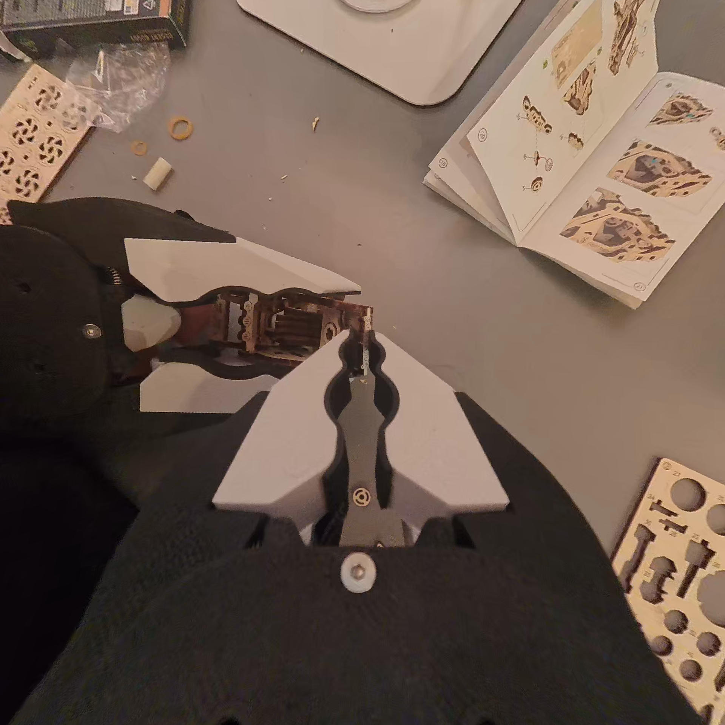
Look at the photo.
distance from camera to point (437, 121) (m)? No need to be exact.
Around 0.24 m.

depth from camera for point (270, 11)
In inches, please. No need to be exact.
Its depth is about 10 in.

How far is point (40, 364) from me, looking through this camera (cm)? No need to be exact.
Close to 12 cm.

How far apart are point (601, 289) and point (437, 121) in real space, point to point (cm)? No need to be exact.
It's about 18 cm.

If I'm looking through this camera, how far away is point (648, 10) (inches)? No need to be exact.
Approximately 8 in.

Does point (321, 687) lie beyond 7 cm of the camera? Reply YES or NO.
NO

